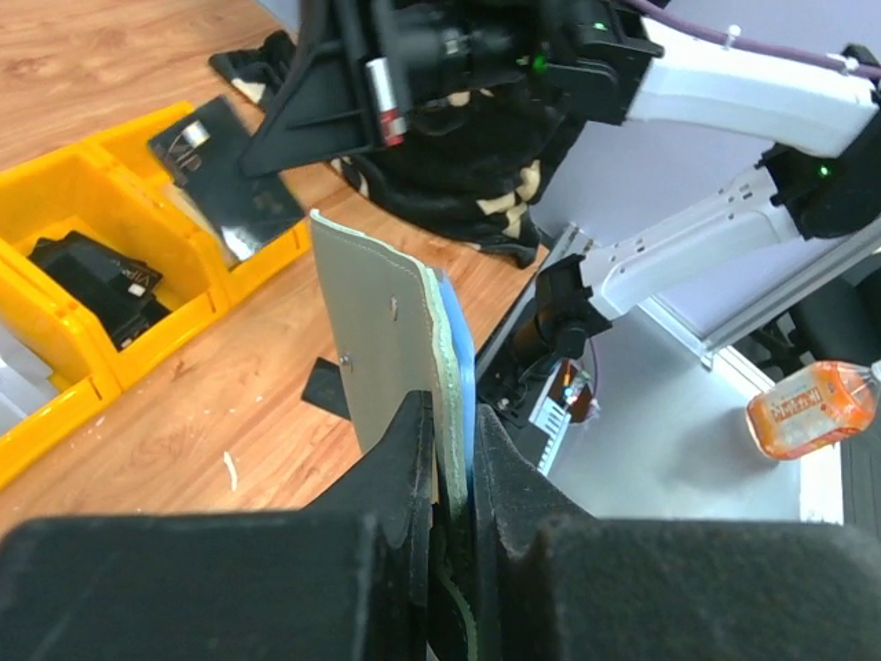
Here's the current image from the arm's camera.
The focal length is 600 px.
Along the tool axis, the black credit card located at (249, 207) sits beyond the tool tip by 0.205m.
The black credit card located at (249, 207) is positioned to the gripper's left.
